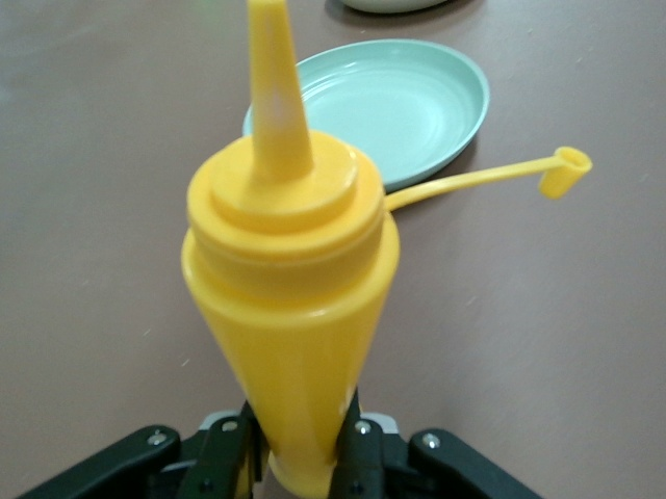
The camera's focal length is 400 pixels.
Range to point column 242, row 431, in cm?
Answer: 11.6
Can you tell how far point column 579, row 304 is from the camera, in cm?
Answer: 22.2
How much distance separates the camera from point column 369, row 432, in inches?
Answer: 4.5
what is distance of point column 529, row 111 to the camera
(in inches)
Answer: 12.7
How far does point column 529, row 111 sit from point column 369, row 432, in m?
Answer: 0.303
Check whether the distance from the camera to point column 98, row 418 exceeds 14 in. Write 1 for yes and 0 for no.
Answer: 0
